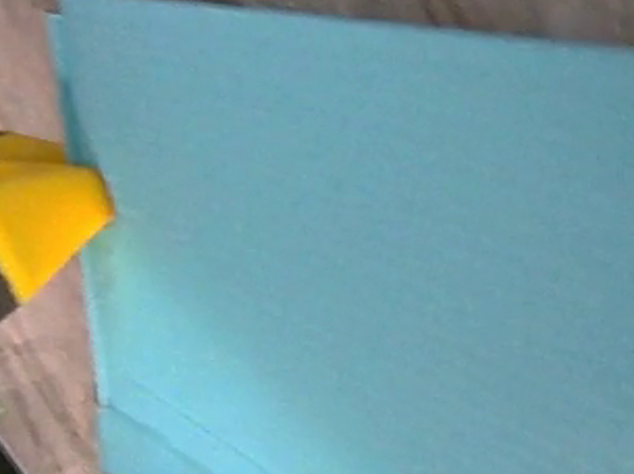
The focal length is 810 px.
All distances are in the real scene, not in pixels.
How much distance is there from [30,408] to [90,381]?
88mm

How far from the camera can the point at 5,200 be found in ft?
0.732

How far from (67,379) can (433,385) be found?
256mm

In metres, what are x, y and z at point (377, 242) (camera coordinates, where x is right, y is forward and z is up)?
(0.012, 0.159, -0.001)

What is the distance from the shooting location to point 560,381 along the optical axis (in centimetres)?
13.1

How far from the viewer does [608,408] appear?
4.91 inches

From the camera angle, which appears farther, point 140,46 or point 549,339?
point 140,46

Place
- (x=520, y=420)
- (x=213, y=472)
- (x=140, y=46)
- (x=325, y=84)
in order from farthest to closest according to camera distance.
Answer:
(x=213, y=472) > (x=140, y=46) > (x=325, y=84) > (x=520, y=420)

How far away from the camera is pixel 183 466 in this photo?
247 millimetres

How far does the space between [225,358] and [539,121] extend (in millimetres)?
118

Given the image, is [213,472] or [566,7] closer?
[566,7]

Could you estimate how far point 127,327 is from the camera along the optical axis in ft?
0.833

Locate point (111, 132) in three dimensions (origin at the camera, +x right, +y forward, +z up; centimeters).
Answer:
(-5.5, 23.0, 2.8)

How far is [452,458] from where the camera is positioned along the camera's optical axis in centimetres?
15.6

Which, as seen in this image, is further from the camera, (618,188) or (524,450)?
(524,450)

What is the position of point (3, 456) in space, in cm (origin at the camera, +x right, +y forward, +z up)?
(-17.6, 47.5, -12.5)

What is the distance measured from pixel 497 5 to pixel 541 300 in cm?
6.1

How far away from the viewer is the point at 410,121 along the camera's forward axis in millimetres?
145

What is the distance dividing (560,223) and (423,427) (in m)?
0.057

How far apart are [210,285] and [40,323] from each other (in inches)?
7.70

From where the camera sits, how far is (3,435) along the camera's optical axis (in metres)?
0.468

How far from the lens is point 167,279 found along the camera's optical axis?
22.8 centimetres

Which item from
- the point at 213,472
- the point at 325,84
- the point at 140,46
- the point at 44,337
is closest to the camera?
the point at 325,84
